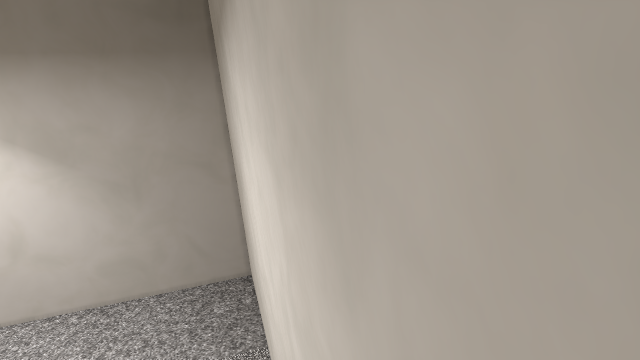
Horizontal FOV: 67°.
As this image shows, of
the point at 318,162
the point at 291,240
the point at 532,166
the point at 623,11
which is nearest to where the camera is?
the point at 623,11

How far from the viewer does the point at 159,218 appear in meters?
3.590

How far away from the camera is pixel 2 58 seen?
2.968 m

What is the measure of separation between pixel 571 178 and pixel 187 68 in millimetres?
3319

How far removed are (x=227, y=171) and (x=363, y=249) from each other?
3.204 meters

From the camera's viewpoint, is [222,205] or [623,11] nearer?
[623,11]

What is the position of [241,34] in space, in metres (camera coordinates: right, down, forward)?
(-0.213, -0.394, 1.313)

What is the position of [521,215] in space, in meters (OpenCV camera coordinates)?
(0.088, 0.015, 0.211)

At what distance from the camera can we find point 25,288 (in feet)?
11.572

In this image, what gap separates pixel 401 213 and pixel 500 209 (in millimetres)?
131

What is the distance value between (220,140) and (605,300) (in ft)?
11.274

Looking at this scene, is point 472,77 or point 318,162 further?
point 318,162

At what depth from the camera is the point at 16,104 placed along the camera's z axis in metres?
3.078

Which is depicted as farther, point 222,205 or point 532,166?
point 222,205

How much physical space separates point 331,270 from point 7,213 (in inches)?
134.57

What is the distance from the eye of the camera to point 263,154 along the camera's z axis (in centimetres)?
128.6

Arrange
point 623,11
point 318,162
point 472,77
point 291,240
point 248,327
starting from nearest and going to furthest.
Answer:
point 623,11
point 472,77
point 318,162
point 291,240
point 248,327

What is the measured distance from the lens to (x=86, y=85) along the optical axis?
10.302ft

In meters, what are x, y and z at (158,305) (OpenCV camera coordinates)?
(-1.228, 0.954, 3.685)

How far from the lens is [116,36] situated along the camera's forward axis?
3.081m

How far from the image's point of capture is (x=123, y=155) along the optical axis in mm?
3359

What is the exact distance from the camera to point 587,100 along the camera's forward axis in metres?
0.163

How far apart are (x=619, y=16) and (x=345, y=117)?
31.7 centimetres
